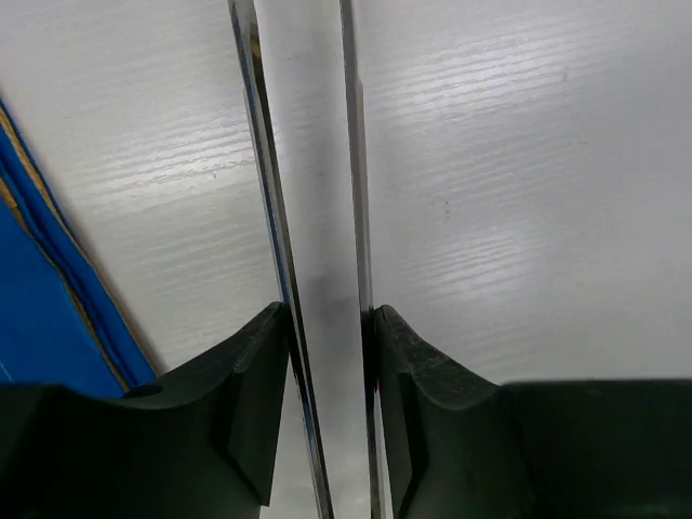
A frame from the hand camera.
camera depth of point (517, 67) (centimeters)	15.0
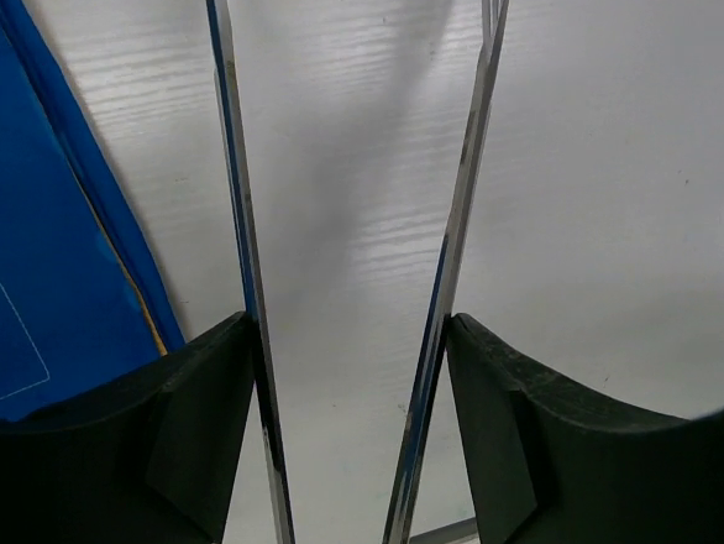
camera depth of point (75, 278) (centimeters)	18.4
